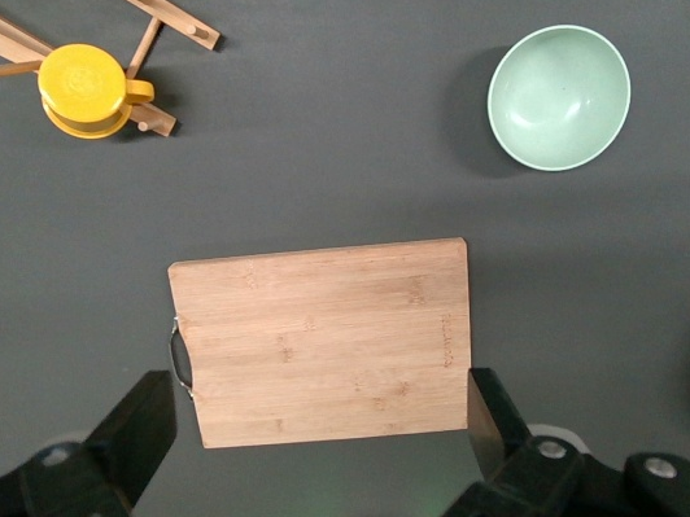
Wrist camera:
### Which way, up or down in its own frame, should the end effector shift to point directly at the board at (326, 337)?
down

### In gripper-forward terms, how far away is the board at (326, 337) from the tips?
about 0.402 metres

